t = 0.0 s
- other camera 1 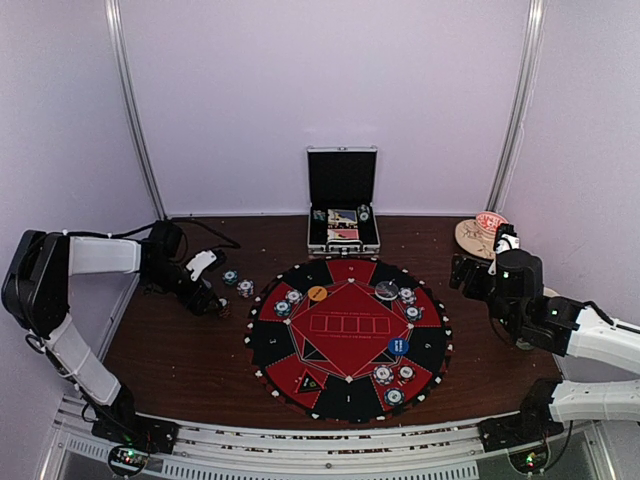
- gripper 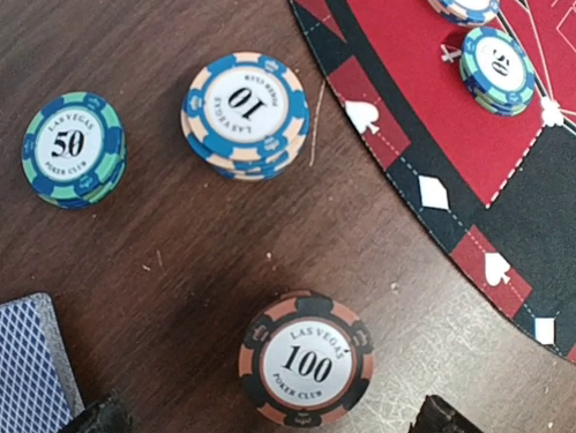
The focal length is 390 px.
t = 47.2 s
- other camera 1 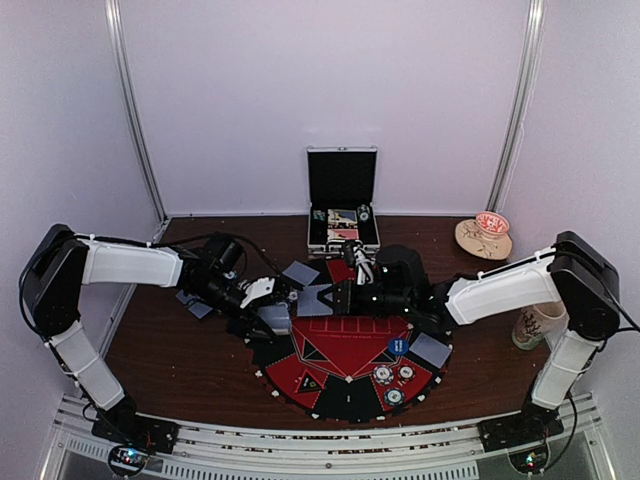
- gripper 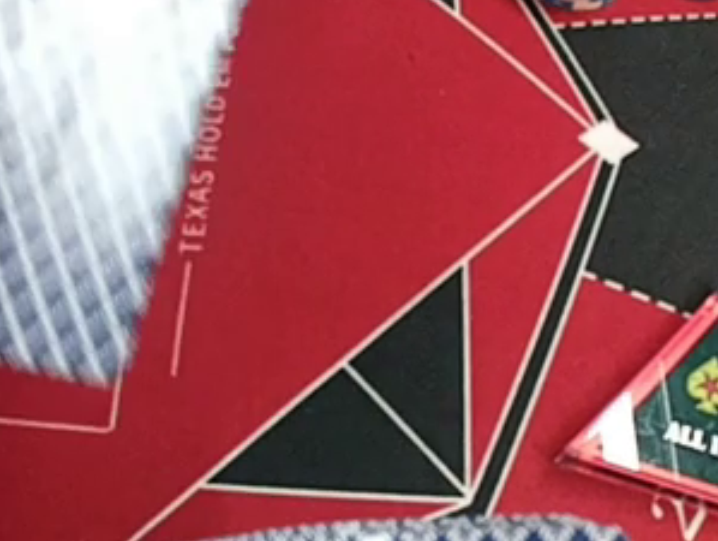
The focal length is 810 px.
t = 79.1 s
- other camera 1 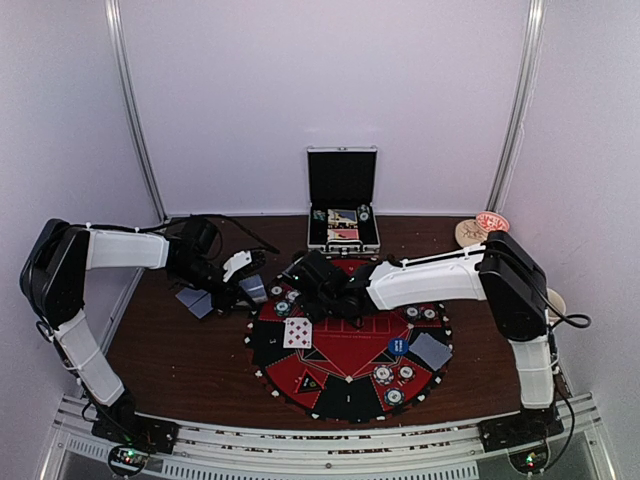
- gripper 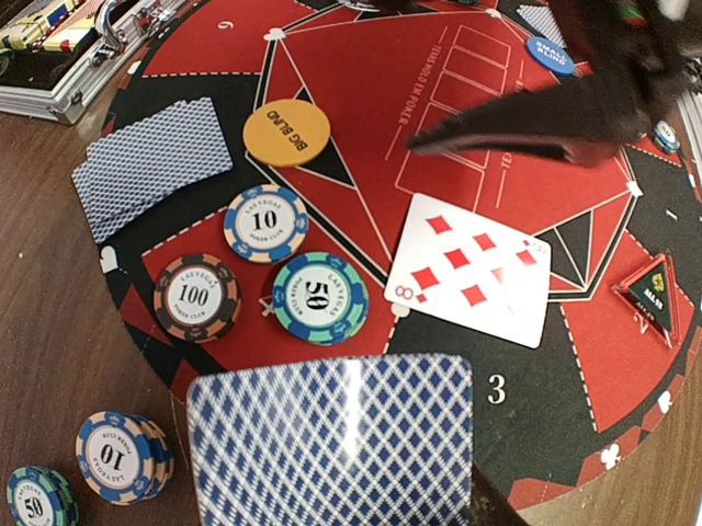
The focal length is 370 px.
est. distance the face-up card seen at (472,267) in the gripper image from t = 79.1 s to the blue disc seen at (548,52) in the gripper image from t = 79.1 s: 9.1 inches
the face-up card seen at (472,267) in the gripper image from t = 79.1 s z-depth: 7.1 inches
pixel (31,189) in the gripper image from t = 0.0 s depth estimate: 5.2 inches
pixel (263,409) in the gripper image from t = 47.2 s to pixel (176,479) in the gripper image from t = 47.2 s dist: 1.0 inches
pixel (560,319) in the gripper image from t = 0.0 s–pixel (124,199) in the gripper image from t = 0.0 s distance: 7.7 inches
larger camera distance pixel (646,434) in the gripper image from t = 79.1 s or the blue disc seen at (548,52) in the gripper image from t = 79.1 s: The blue disc seen at (548,52) in the gripper image from t = 79.1 s
